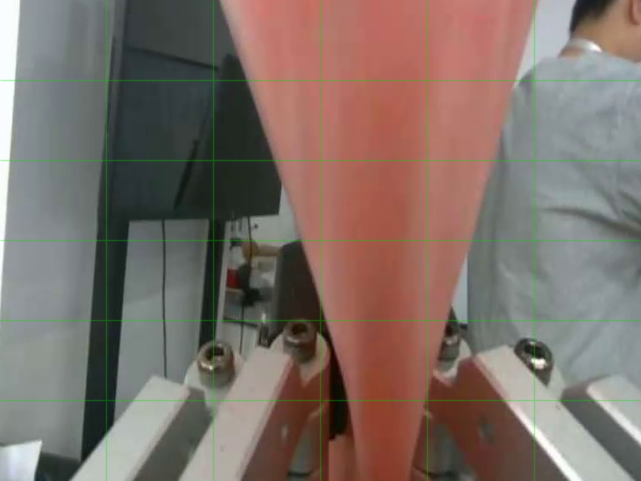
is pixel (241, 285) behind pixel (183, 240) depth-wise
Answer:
Yes
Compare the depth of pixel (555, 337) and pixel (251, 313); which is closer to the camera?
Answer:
Pixel (555, 337)
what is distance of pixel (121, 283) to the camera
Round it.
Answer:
Roughly 0.78m
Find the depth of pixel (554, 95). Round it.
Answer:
Roughly 0.70m
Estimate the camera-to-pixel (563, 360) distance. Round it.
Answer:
Roughly 0.69m
